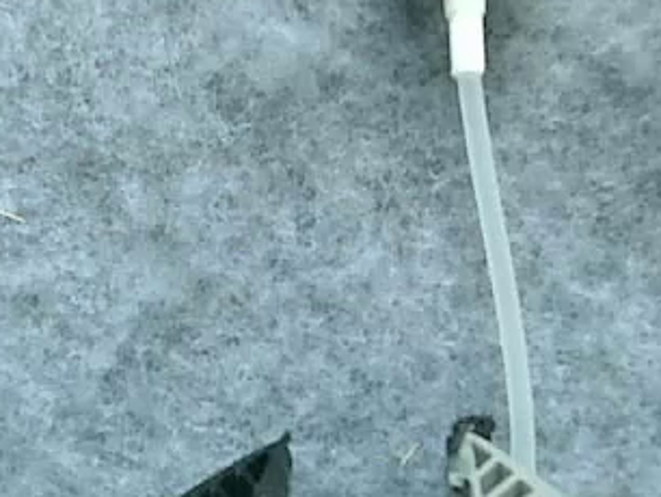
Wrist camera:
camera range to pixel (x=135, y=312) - 135 mm.
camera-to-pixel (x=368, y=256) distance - 133 mm.
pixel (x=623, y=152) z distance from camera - 131 mm.
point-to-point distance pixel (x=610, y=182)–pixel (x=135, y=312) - 67 mm.
